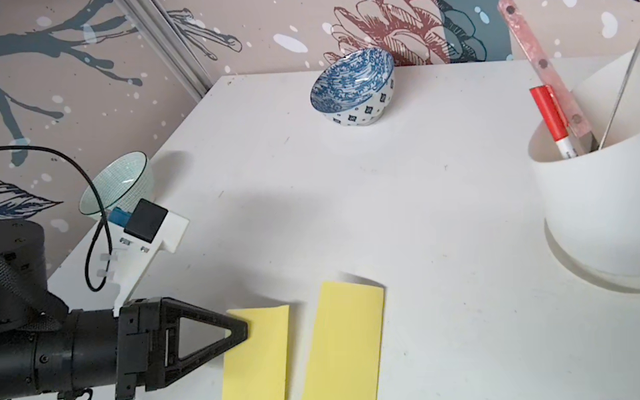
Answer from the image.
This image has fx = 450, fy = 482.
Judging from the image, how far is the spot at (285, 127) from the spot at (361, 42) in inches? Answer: ~6.6in
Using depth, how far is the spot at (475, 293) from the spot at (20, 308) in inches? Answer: ~13.6in
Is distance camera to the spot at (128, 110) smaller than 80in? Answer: Yes
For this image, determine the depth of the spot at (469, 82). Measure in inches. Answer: ~21.4in
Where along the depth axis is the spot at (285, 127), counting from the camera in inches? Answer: ~26.9in
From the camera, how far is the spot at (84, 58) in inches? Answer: ~31.6in
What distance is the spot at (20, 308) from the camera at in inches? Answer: ~13.9in
